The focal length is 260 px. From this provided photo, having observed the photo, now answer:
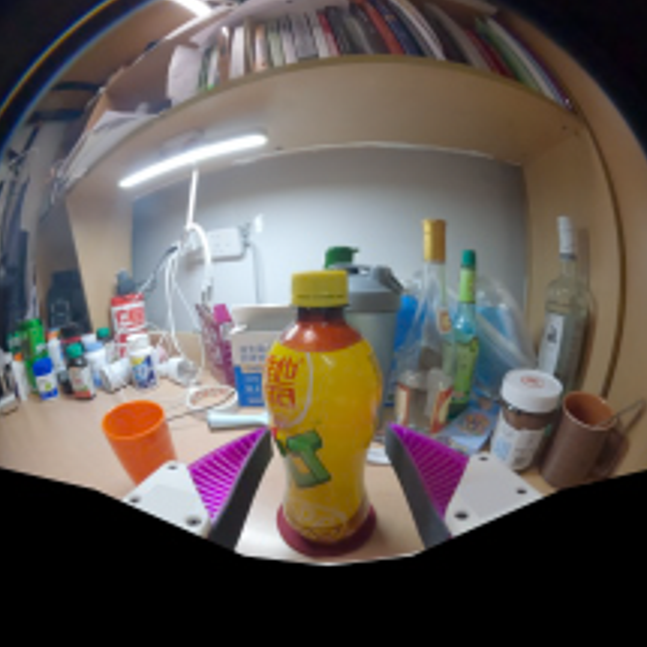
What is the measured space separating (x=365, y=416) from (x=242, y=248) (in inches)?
23.93

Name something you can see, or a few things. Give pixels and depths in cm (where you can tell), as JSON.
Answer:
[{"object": "glass bottle", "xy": [564, 308]}, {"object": "white-lidded jar", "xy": [531, 416], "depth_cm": 19.0}, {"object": "orange cup", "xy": [136, 440], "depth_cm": 16.2}, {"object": "bookshelf", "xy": [353, 37]}, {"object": "green bottle", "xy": [464, 323], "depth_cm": 32.3}, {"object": "yellow drink bottle", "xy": [323, 398], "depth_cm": 11.3}]

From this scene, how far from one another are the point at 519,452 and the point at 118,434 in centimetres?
42.6

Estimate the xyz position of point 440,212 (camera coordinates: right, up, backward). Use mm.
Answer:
(266, 255, -519)

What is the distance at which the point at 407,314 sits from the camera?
0.353m

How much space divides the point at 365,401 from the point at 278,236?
0.562 meters

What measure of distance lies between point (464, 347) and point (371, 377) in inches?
10.09

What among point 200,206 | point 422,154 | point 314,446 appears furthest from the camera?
point 200,206

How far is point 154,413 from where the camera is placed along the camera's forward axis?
0.223m

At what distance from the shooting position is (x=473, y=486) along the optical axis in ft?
0.229

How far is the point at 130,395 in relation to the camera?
0.406m

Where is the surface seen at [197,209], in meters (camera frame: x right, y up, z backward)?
(-0.357, 0.322, -0.628)

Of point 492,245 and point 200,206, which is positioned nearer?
point 492,245

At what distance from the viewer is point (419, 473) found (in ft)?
0.290

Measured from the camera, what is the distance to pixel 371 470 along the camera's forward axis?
0.262 m

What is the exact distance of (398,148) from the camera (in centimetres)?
49.8

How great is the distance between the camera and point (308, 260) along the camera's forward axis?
60.7 centimetres

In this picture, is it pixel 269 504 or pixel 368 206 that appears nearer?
pixel 269 504
